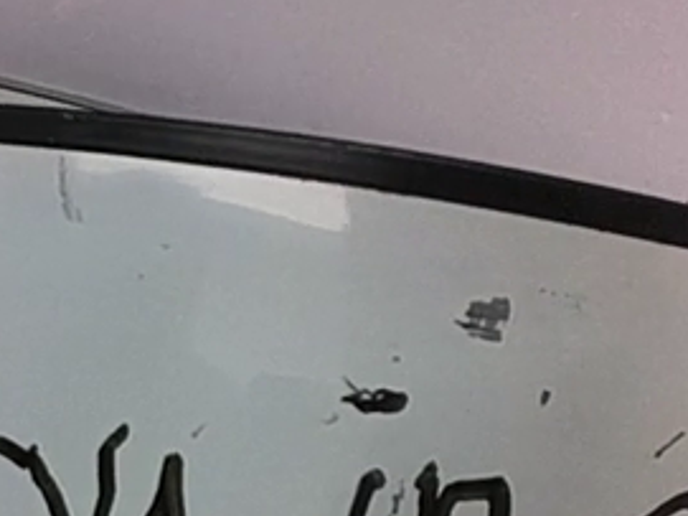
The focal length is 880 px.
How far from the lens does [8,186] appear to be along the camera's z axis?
0.113 m

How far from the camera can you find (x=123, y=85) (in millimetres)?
660

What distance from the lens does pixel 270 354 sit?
112mm

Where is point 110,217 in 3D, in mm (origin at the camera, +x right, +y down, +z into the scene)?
(-31, -6, 113)

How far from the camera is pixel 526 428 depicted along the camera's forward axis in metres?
0.110

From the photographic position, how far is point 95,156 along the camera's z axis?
0.112 metres

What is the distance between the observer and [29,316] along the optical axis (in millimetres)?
115

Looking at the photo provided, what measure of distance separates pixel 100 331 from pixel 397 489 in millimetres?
45

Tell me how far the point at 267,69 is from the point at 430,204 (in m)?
0.508

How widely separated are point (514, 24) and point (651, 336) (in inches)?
16.99

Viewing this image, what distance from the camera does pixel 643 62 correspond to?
1.584ft

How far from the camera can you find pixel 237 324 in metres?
0.112

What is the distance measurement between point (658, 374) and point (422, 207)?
0.037m

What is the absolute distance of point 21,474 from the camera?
116mm

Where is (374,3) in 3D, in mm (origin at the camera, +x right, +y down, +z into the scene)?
(21, -161, 543)

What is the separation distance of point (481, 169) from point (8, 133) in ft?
0.206

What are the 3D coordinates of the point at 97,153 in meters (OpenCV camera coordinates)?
(-0.032, -0.014, 0.112)
